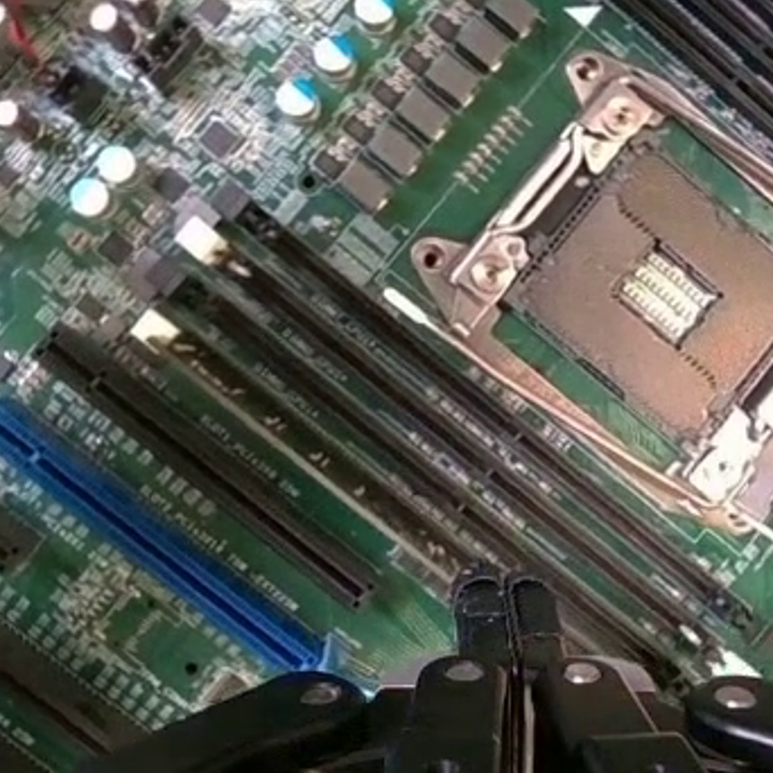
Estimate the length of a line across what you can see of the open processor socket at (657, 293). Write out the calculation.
Physical size ≈ 7.5 cm
Edges: (564, 413), (765, 158)
Apparent size = √((765 - 564)² + (413 - 158)²) = 325 px
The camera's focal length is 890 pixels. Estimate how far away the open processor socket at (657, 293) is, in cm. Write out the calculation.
Distance = focal length · physical size / apparent size = 890 · 7.5 / 325 = 20.5 cm
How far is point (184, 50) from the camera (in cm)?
19.5
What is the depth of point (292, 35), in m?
0.200
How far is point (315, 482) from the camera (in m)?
0.202
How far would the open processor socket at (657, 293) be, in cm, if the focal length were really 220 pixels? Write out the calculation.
Distance = focal length · physical size / apparent size = 220 · 7.5 / 325 = 5.1 cm
